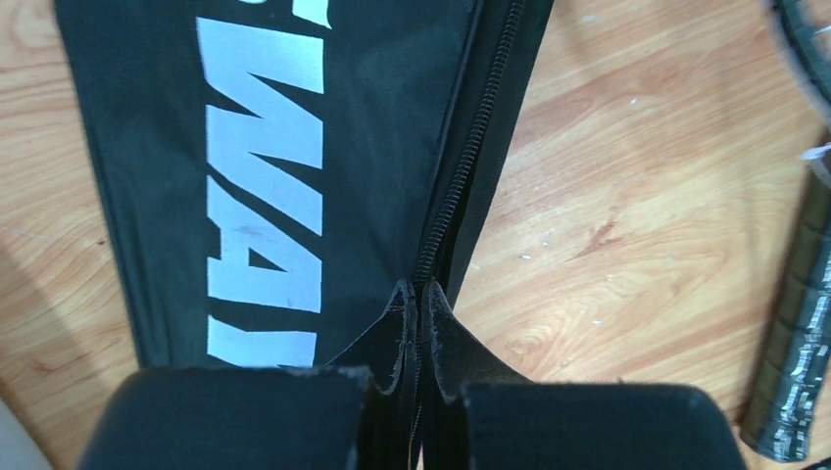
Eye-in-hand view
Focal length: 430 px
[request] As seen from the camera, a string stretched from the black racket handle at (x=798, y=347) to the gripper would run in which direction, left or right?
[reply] Left
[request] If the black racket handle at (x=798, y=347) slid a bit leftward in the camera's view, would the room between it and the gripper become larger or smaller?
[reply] Smaller
